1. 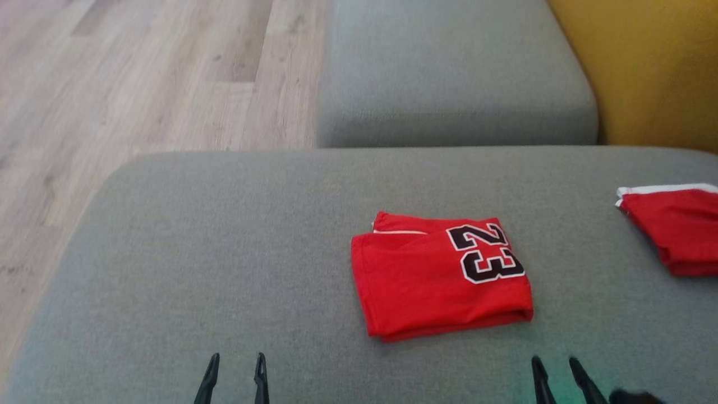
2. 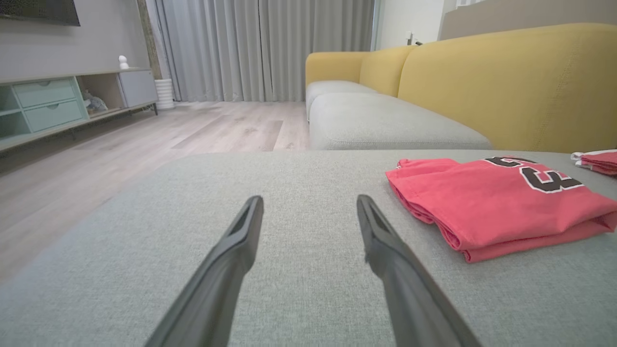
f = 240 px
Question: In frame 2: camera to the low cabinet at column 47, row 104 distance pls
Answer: Roughly 1.460 metres.

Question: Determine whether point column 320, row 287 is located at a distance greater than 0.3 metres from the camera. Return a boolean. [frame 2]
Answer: False

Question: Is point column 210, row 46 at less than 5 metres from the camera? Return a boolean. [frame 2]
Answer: True

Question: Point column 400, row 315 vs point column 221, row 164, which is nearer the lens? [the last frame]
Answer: Point column 400, row 315.

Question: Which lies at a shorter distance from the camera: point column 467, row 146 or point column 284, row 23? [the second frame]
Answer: Point column 467, row 146.

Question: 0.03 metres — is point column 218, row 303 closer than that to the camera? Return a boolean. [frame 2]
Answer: False

